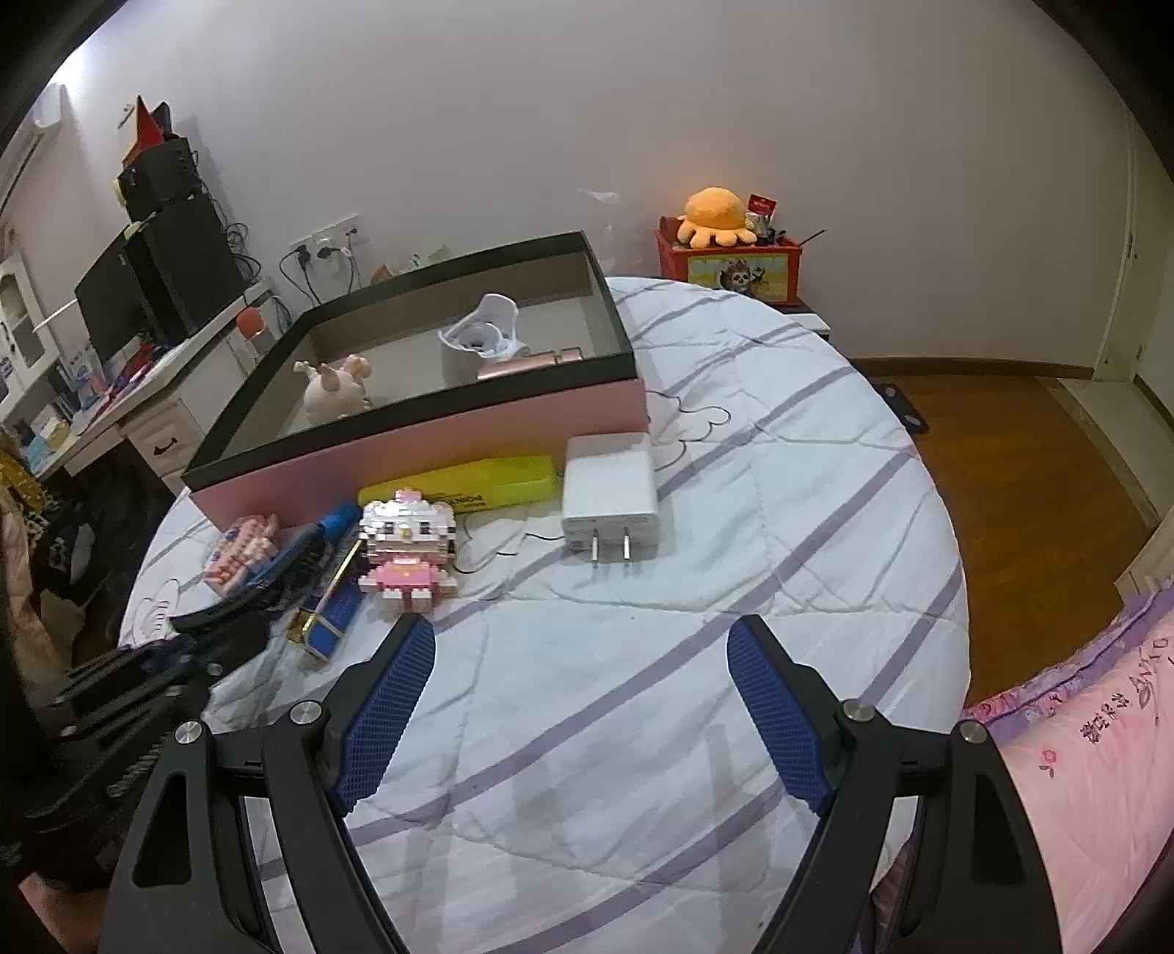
<question>Teleop here, how wide is the white charger so I can set the jaws? (Unit: cm) Leave out the unit.</question>
<answer>3.8</answer>
<question>Report the depth value at the white charger. (Unit: cm) Leave out the unit.</question>
<answer>18.6</answer>
